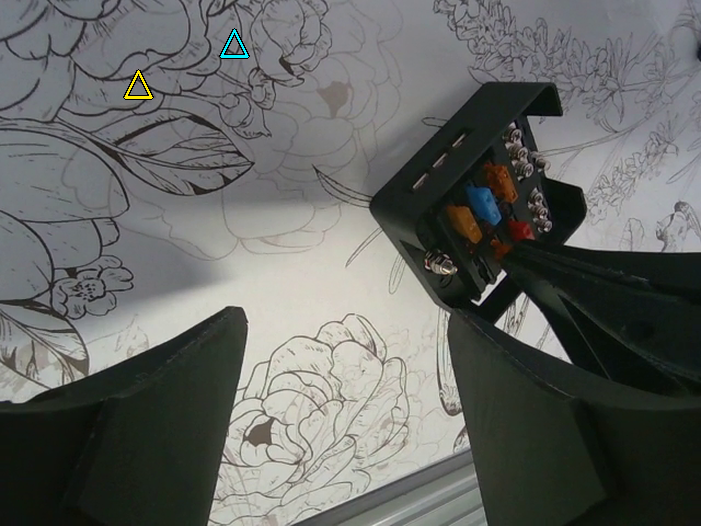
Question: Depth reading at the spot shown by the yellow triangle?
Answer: 0.128 m

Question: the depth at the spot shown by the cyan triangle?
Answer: 0.138 m

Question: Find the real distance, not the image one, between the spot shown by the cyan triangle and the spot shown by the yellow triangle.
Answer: 0.033 m

